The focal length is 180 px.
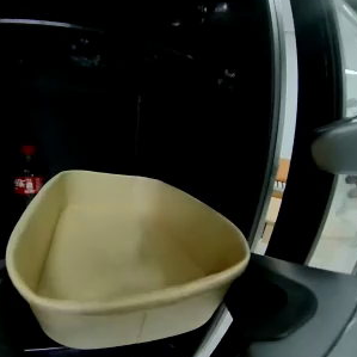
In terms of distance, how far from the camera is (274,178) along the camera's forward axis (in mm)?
210

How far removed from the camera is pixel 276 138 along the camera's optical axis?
7.73 inches

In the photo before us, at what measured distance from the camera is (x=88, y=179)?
0.170 meters

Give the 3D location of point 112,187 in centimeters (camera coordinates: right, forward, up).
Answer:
(-6.9, 18.3, -0.9)

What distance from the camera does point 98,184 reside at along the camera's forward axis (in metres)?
0.176

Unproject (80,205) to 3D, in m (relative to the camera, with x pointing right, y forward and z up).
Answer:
(-0.101, 0.168, -0.030)

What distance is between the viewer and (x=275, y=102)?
0.186m

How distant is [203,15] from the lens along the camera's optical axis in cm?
17.6

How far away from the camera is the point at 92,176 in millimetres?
171

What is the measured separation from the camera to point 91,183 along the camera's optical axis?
0.172m

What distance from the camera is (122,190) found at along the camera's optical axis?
188mm
